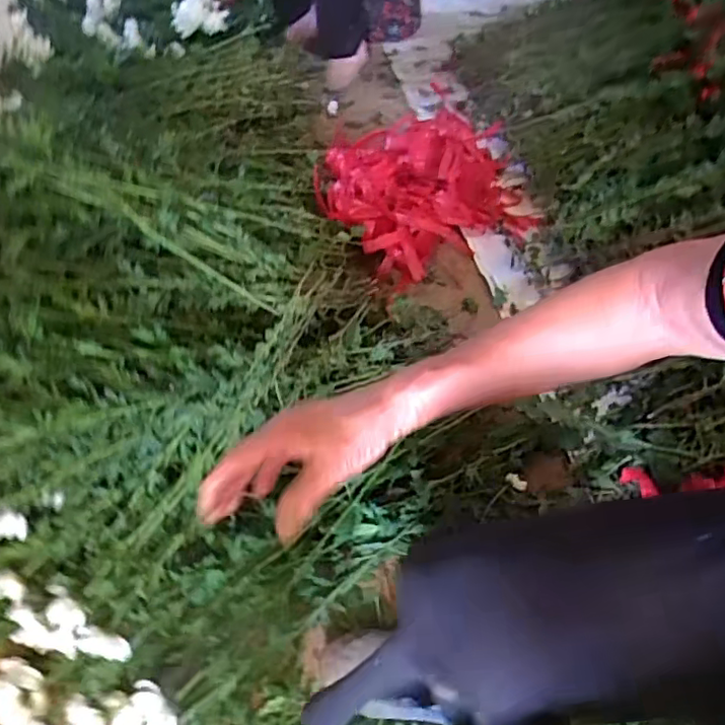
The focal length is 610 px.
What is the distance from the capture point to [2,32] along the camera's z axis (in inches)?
67.35

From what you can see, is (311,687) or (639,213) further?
(639,213)

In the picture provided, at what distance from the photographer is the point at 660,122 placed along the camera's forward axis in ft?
4.408

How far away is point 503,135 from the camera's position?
4.697ft

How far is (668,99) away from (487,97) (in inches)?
18.05

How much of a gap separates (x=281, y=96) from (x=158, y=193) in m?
0.726

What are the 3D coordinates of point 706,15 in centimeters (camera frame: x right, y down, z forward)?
(80.5, -81.3, 143.6)

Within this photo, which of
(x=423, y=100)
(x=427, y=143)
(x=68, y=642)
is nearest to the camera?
(x=68, y=642)

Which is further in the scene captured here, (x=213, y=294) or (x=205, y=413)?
(x=213, y=294)

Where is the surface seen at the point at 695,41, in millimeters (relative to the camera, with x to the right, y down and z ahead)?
(770, -745, 1421)

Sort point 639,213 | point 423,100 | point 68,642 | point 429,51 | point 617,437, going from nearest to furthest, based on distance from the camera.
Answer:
point 68,642
point 617,437
point 639,213
point 423,100
point 429,51

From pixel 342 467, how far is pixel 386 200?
0.921m

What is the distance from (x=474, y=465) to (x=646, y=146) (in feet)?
2.882

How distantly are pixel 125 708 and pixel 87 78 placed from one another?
133.7cm

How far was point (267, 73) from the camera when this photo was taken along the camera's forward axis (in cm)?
152.2

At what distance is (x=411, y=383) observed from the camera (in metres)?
0.444

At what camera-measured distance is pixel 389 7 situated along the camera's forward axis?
200.0 cm

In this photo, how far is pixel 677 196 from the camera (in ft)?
3.915

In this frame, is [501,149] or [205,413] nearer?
[205,413]

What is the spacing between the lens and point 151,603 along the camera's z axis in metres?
0.754

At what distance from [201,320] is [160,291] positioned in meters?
0.072

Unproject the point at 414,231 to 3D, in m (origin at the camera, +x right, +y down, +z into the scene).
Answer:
(0.106, -0.270, 1.256)

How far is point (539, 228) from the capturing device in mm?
1273
